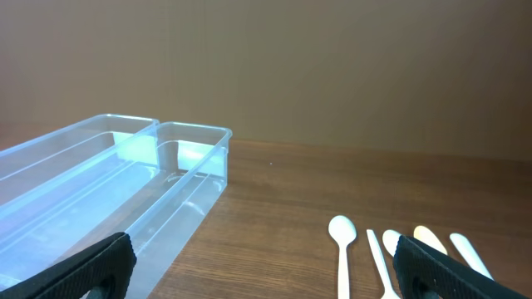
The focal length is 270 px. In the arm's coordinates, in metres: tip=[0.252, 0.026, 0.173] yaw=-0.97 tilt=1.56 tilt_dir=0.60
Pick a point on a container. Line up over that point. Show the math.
Container: pixel (141, 190)
Where the gripper would land: below the picture
Gap right in the picture ≈ -0.199 m
Gap up in the picture ≈ 0.302 m
Picture right, in the arm's axes = (cos(yaw), sin(yaw)) = (cos(-0.97), sin(-0.97)) = (0.565, -0.825)
Picture up, in the arm's axes = (-sin(yaw), cos(yaw)) = (0.825, 0.565)
Move = gap right · picture right + gap up · picture up = -0.199 · (0.565, -0.825) + 0.302 · (0.825, 0.565) = (0.137, 0.335) m
New position = tip + move = (0.252, 0.026) + (0.137, 0.335) = (0.389, 0.361) m
Distance to move = √(0.137² + 0.335²) = 0.362 m
Lined up before the move (within 0.02 m)? 0.362 ≥ 0.02, so no
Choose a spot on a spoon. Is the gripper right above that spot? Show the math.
Spoon: pixel (342, 232)
Where the gripper would land: below the picture
Gap right in the picture ≈ 0.110 m
Gap up in the picture ≈ 0.211 m
Picture right, in the arm's axes = (cos(yaw), sin(yaw)) = (cos(-0.97), sin(-0.97)) = (0.565, -0.825)
Picture up, in the arm's axes = (-sin(yaw), cos(yaw)) = (0.825, 0.565)
Move = gap right · picture right + gap up · picture up = 0.110 · (0.565, -0.825) + 0.211 · (0.825, 0.565) = (0.236, 0.028) m
New position = tip + move = (0.252, 0.026) + (0.236, 0.028) = (0.488, 0.054) m
Distance to move = √(0.236² + 0.028²) = 0.238 m
Lined up (within 0.02 m)? 0.238 ≥ 0.02, so no
